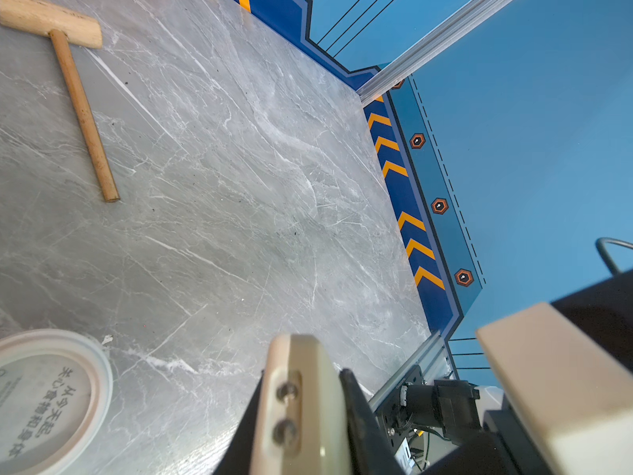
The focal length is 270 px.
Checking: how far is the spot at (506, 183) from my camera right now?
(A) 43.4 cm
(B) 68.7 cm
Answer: B
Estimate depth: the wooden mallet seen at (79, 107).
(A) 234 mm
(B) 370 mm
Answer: A
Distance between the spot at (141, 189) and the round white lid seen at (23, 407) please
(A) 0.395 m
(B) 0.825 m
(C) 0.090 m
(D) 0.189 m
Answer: D
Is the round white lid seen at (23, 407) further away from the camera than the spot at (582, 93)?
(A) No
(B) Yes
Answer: A
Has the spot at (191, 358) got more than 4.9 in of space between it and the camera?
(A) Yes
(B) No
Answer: A
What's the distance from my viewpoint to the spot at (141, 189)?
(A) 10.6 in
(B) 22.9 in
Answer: A
